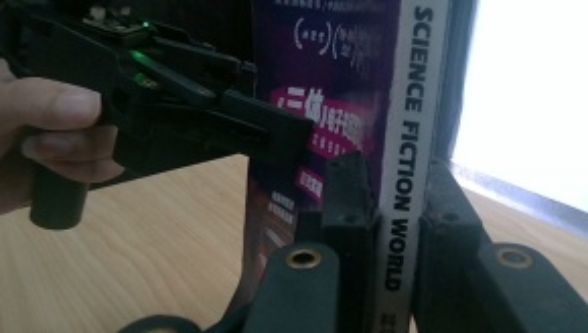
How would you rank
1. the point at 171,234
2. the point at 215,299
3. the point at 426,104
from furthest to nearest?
the point at 171,234 > the point at 215,299 > the point at 426,104

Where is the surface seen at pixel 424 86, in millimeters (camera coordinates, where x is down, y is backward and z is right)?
(-12, -66, 20)

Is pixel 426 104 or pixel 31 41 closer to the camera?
pixel 426 104

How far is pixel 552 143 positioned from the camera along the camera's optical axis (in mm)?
1655

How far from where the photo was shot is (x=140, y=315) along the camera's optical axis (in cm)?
34.6

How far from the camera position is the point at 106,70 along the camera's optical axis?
0.17m

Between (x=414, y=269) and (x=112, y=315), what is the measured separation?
32.6 cm

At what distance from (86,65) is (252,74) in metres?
0.09

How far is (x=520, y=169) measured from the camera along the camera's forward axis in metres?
1.78

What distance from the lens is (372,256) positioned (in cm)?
7.4

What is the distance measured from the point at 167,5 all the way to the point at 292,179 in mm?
1145

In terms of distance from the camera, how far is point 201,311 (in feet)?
1.15

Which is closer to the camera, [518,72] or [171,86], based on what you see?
[171,86]

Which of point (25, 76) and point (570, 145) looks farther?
point (570, 145)

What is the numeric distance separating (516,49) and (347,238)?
1.91 metres

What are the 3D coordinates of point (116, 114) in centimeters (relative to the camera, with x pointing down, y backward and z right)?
(-1.9, -17.3, -6.5)

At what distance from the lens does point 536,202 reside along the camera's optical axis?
173.0 centimetres

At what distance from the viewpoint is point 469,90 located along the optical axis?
189.2cm

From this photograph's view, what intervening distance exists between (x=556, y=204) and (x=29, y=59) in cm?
188.8

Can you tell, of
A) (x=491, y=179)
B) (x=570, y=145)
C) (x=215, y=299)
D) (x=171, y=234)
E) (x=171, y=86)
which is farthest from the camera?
(x=491, y=179)

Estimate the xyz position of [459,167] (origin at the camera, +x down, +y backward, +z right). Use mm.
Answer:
(5, -2010, 783)

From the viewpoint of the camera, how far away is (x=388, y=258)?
75 mm
